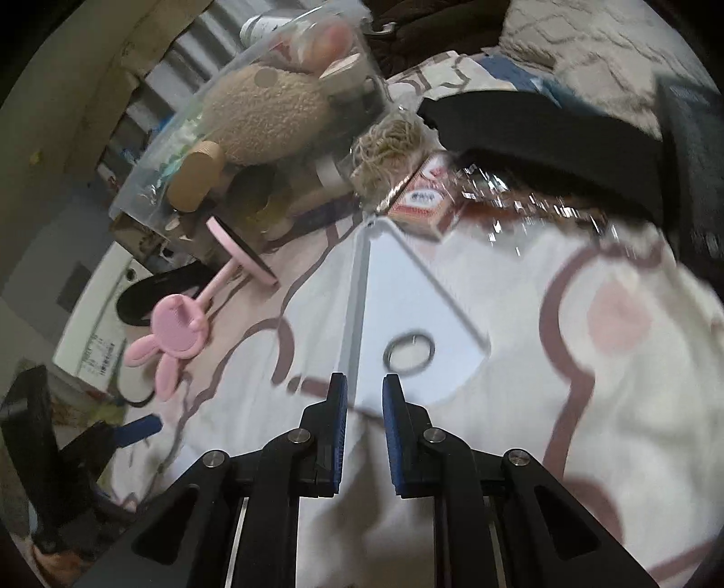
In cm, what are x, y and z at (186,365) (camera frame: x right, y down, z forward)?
(-21.4, 6.6, 28.3)

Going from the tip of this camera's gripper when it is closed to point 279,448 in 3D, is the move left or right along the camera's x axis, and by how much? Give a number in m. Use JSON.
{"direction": "left", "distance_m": 0.025}

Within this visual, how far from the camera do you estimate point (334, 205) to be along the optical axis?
286 mm

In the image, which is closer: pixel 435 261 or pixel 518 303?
pixel 518 303

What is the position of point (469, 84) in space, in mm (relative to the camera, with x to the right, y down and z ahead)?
(163, -353, 306)

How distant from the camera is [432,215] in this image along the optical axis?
0.626 ft

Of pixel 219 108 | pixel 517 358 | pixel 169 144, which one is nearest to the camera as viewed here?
pixel 517 358

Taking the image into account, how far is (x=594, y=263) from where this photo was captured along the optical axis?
4.61 inches

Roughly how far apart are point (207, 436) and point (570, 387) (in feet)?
0.868

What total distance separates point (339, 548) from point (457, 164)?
10.07 inches

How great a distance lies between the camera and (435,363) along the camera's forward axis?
14.5 cm

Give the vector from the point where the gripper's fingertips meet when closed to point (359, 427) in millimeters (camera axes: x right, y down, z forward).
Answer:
(-4, 27, 15)

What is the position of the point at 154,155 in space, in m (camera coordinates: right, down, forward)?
(-0.275, -0.203, 0.243)

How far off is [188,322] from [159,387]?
3.89 inches

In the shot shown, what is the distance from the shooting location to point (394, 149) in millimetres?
205

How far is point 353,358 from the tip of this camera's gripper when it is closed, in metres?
0.045

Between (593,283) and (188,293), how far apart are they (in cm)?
49.6

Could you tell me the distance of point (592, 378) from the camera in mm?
94

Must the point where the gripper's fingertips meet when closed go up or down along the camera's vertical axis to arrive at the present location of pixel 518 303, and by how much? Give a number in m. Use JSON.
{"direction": "up", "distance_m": 0.041}

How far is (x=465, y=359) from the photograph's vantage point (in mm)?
137

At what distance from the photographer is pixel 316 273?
0.806ft

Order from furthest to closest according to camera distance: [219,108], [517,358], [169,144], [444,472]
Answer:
[169,144] → [219,108] → [517,358] → [444,472]

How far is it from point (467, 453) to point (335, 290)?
0.553 ft

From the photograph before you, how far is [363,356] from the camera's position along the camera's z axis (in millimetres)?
170

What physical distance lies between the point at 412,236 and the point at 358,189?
0.064 metres

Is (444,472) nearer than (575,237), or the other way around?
(444,472)
